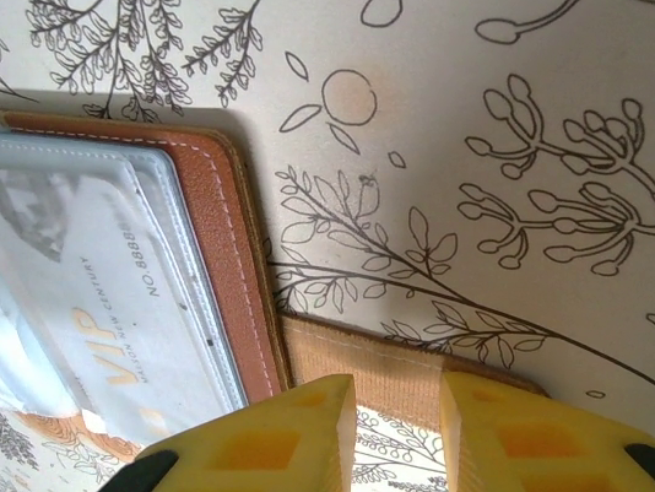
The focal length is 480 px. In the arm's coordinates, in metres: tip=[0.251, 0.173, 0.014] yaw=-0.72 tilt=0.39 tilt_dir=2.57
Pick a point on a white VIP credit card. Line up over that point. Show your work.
White VIP credit card: pixel (102, 268)
Where the gripper would land: (407, 377)
Offset right in the image ≈ -0.068 m
Offset up in the image ≈ 0.016 m
Image right, in the arm's axes = (cos(yaw), sin(yaw)) = (cos(-0.72), sin(-0.72)) = (0.752, -0.659)
Image up, in the arm's axes = (-sin(yaw), cos(yaw)) = (0.659, 0.752)
Move = offset right * image right + offset up * image up = -0.068 * (0.752, -0.659) + 0.016 * (0.659, 0.752) = (-0.041, 0.057) m
Target = tip + move = (0.251, 0.173) + (-0.041, 0.057) = (0.210, 0.230) m
Distance to move = sqrt((-0.041)^2 + 0.057^2) = 0.070 m
Lined up already (within 0.02 m)? 0.070 >= 0.02, so no
